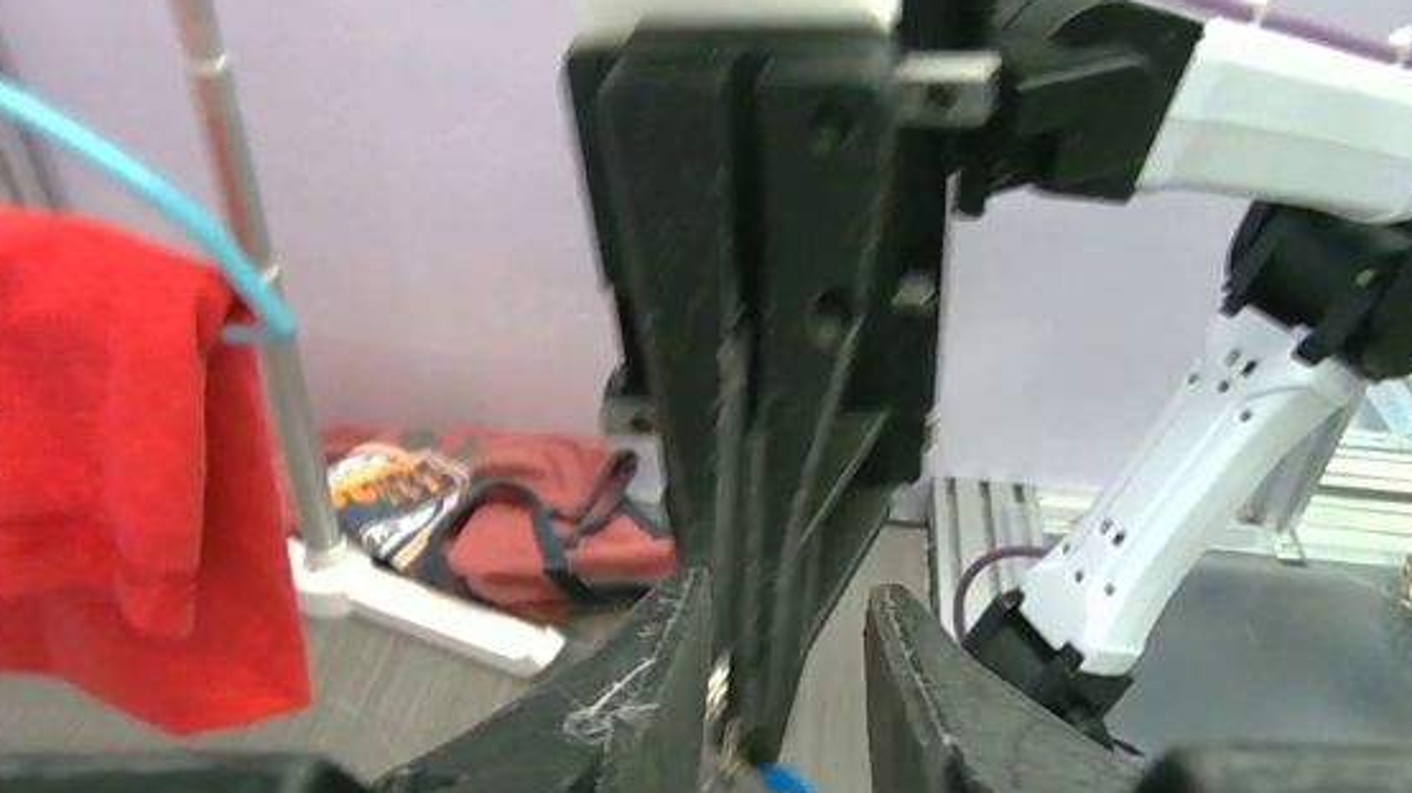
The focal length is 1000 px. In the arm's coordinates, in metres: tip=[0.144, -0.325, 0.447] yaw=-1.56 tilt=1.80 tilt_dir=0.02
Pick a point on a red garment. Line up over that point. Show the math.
Red garment: at (138, 585)
Spot straight below the gripper: (775, 744)
Gap right in the picture ≈ -0.245 m
Gap up in the picture ≈ 0.172 m
Picture right, in the arm's axes = (cos(yaw), sin(yaw)) = (cos(-1.56), sin(-1.56)) = (0.011, -1.000)
Picture up, in the arm's axes = (-sin(yaw), cos(yaw)) = (1.000, 0.011)
Move = gap right × picture right + gap up × picture up = -0.245 × (0.011, -1.000) + 0.172 × (1.000, 0.011) = (0.169, 0.247) m
New position = tip + move = (0.144, -0.325) + (0.169, 0.247) = (0.313, -0.078) m
Distance to move = √(0.169² + 0.247²) = 0.299 m
Lined up already (within 0.02 m)? 0.299 ≥ 0.02, so no
